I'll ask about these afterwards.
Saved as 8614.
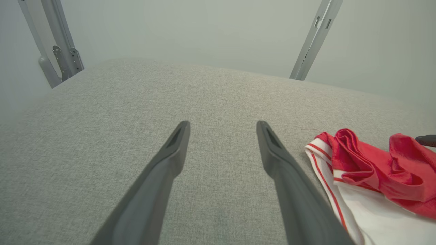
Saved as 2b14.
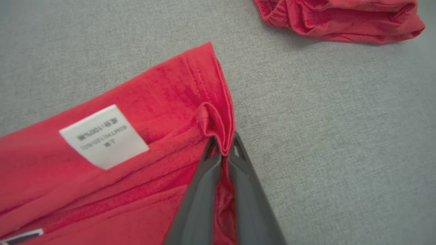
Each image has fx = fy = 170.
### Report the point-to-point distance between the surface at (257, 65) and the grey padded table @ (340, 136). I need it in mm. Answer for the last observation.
That's roughly 92 mm.

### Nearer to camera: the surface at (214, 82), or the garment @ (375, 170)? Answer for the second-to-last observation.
The garment @ (375, 170) is closer.

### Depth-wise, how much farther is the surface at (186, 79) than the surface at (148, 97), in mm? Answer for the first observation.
That's about 61 mm.

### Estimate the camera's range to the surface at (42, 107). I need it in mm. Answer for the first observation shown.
Looks like 244 mm.

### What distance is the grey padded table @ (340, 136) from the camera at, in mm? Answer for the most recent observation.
About 134 mm.

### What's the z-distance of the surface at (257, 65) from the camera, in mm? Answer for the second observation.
I'd say 153 mm.

